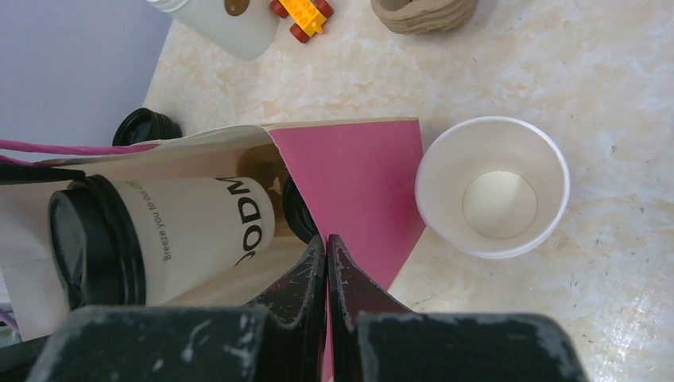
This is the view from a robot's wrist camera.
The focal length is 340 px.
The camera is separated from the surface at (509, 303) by 0.322 m.
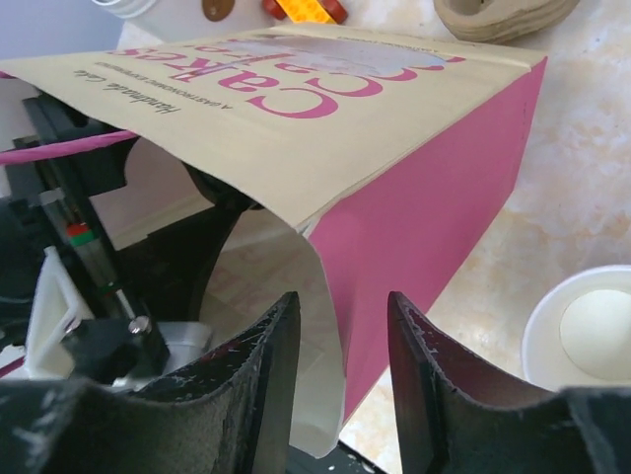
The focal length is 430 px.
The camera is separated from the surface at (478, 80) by 0.223 m.
